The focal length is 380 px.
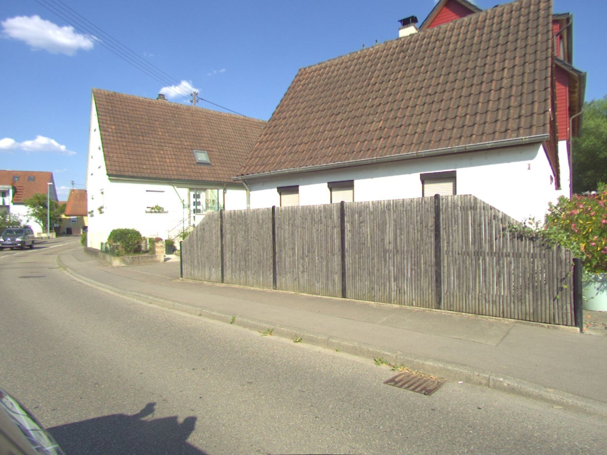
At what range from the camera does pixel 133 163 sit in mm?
21804

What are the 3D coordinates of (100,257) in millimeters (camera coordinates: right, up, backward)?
(-10582, -1512, -20319)

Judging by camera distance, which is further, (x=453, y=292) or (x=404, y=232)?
(x=404, y=232)

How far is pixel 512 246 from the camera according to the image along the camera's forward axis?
532 centimetres

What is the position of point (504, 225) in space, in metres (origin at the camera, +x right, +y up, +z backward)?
(2.94, 0.03, -5.41)

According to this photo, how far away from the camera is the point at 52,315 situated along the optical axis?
26.6 ft

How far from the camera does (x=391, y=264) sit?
6.57 metres

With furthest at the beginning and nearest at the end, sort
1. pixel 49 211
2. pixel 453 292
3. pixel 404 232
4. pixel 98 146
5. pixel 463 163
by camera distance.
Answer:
pixel 49 211 > pixel 98 146 > pixel 463 163 > pixel 404 232 > pixel 453 292

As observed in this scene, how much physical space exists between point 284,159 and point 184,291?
14.2ft

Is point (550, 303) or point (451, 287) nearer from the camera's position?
point (550, 303)

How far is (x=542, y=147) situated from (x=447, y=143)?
170 cm

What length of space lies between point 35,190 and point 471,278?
8033cm

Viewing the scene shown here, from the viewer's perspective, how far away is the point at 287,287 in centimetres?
817

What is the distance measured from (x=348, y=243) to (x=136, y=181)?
1714 cm

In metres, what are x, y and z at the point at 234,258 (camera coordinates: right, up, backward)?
(-1.68, -0.74, -9.33)

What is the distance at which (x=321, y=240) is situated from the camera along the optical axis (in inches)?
298

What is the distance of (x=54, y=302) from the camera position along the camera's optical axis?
384 inches

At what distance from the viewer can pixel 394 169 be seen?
831 centimetres

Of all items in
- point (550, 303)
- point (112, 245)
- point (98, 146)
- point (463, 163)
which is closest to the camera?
point (550, 303)

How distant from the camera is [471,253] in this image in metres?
5.71

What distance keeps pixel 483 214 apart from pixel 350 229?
7.90 ft

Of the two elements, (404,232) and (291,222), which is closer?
(404,232)

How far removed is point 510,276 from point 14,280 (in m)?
17.3
